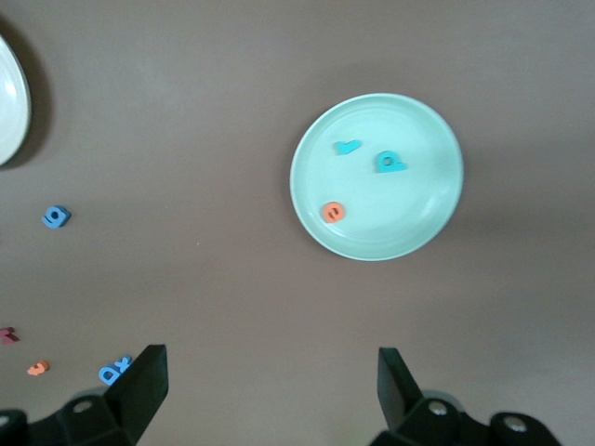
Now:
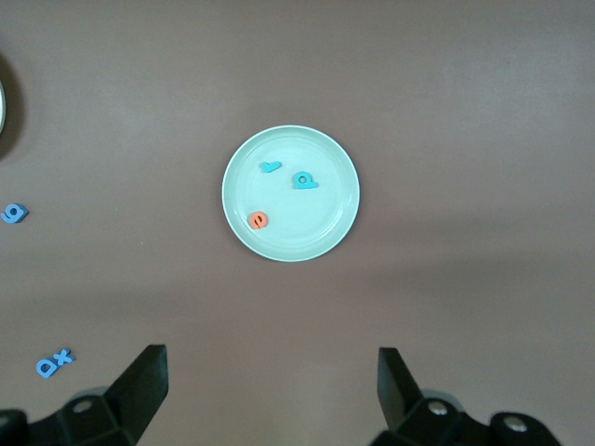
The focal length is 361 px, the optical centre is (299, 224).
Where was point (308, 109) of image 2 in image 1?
[394, 70]
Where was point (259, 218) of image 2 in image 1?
[335, 210]
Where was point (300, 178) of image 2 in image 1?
[384, 160]
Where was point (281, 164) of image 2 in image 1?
[360, 144]
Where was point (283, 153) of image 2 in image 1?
[363, 130]
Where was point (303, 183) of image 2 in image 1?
[388, 165]
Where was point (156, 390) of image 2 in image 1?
on the gripper
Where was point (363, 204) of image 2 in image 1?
[467, 190]
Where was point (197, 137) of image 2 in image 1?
[255, 115]
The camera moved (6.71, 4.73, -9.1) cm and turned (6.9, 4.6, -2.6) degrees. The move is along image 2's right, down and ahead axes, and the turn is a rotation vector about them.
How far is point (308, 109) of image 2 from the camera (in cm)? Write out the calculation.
In image 1: (394, 70)
Lens distortion: small
Without the rotation = (394, 70) rotated by (-6.9, -4.6, 2.6) degrees = (366, 125)
Disparity in x = 366 − 308 = 58 px
Pixels from centre = 366 − 299 = 67 px
Depth = (focal length × move right − pixels from centre × move ahead) ÷ disparity = (361 × 6.71 − 67 × (-9.1)) ÷ 58 = (2422.31 − (-609.7)) ÷ 58 = 3032.01 ÷ 58 = 52.3 cm
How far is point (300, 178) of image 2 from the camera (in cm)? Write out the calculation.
In image 1: (384, 160)
Lens distortion: small
Without the rotation = (384, 160) rotated by (-6.9, -4.6, 2.6) degrees = (355, 208)
Disparity in x = 355 − 300 = 55 px
Pixels from centre = 355 − 299 = 56 px
Depth = (focal length × move right − pixels from centre × move ahead) ÷ disparity = (361 × 6.71 − 56 × (-9.1)) ÷ 55 = (2422.31 − (-509.6)) ÷ 55 = 2931.91 ÷ 55 = 53.3 cm
